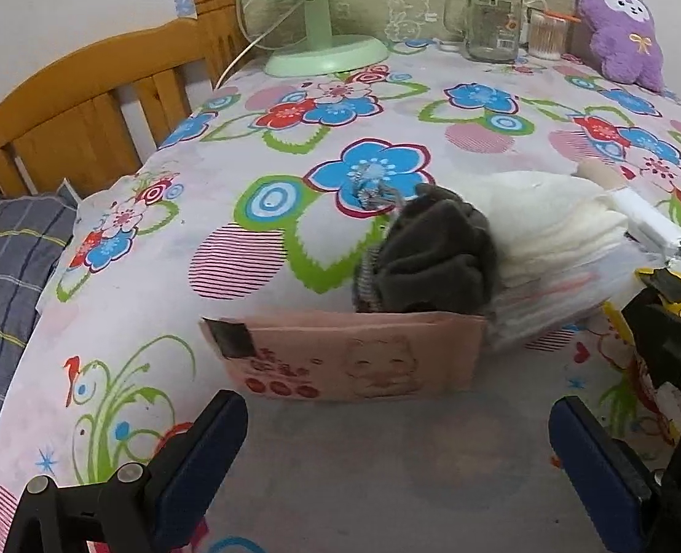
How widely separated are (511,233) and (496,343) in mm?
44

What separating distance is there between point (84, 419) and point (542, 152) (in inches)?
13.18

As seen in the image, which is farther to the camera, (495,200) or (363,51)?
(363,51)

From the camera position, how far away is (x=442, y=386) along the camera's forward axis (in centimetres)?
13.0

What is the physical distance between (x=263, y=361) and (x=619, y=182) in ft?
0.74

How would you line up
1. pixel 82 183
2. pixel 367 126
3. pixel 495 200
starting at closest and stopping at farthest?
pixel 495 200 → pixel 367 126 → pixel 82 183

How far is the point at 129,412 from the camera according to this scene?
143mm

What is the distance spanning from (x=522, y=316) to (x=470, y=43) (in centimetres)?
44.6

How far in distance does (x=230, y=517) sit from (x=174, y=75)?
0.69 m

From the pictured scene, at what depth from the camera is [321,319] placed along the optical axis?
11.6 centimetres

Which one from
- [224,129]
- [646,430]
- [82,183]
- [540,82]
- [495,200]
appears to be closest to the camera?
[646,430]

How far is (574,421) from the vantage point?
7.6cm

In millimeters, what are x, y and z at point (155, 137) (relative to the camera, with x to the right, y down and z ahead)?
(-380, -275, 662)

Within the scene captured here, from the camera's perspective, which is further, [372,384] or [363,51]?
[363,51]

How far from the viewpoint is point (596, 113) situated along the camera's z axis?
0.976 ft

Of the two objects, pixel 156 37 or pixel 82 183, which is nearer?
pixel 156 37

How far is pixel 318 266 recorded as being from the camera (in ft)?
0.62

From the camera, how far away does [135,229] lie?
0.788 ft

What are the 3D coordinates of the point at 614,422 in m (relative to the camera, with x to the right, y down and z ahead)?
(0.103, 0.056, 0.109)

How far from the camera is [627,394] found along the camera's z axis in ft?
0.38

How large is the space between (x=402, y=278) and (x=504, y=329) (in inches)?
1.66

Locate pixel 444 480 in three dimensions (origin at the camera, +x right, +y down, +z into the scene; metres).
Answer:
(0.033, 0.069, 0.111)

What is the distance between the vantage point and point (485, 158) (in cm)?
24.1
